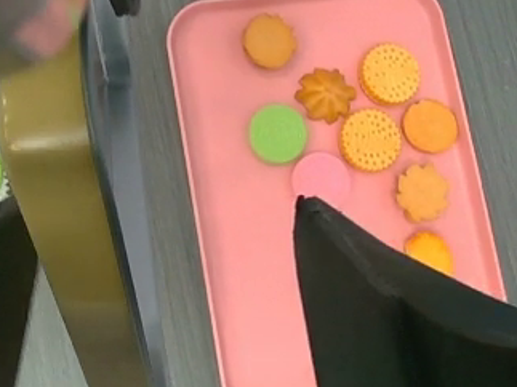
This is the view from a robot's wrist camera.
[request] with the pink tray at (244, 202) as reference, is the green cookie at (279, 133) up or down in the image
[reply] Up.
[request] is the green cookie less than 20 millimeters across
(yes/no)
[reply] No.
